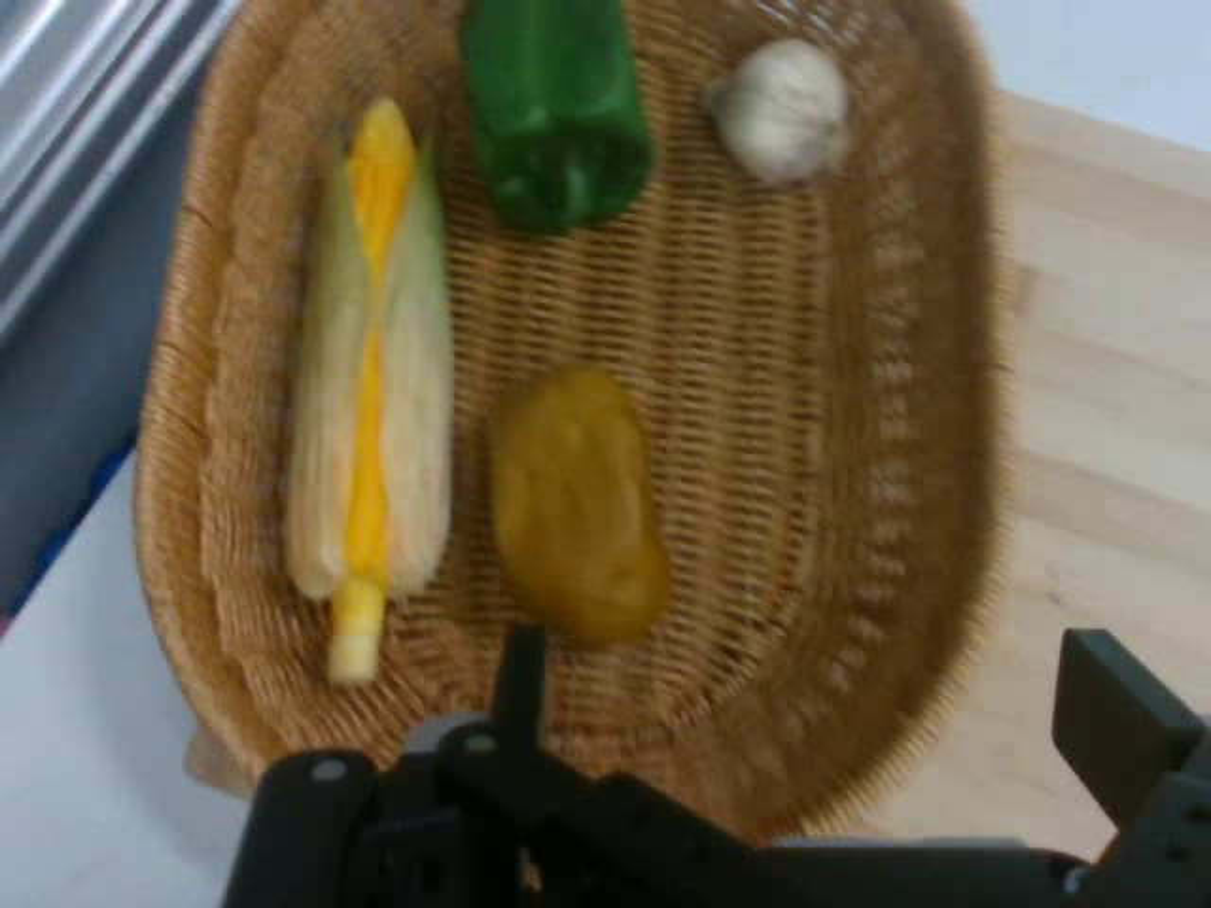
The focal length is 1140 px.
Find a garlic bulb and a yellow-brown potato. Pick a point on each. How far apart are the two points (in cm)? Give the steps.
Garlic bulb: at (780, 106), depth ≈ 40.2 cm
Yellow-brown potato: at (578, 500), depth ≈ 36.1 cm
Gap across the image ≈ 15.3 cm
Depth gap = 40.2 − 36.1 = 4.1 cm
Total distance = √(gap across the image² + depth gap²) = √(15.3² + 4.1²) = 15.8 cm
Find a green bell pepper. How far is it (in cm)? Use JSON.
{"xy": [553, 104], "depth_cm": 38.4}
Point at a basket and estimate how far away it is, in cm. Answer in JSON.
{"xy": [928, 341], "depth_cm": 38.1}
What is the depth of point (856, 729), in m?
0.35
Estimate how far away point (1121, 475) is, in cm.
41.4
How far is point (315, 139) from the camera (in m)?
0.43
